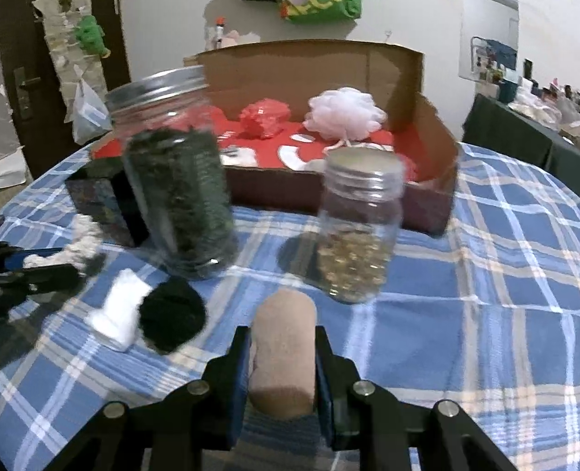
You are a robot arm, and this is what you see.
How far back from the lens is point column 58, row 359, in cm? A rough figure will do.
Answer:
12
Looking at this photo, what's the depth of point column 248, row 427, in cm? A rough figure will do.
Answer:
10
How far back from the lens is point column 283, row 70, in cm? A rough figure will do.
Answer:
39
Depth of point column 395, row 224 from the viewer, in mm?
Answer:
136
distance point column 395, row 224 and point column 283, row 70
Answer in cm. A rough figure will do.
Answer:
36
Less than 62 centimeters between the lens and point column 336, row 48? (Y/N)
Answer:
Y
